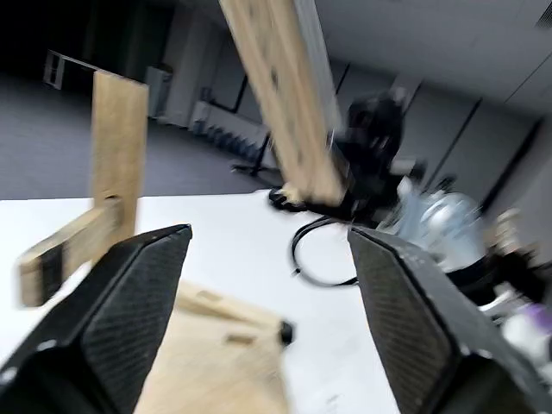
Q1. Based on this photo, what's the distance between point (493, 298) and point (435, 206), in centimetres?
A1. 12.2 cm

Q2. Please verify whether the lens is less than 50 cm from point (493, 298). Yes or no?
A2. Yes

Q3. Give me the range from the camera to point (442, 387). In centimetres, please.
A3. 4.8 cm

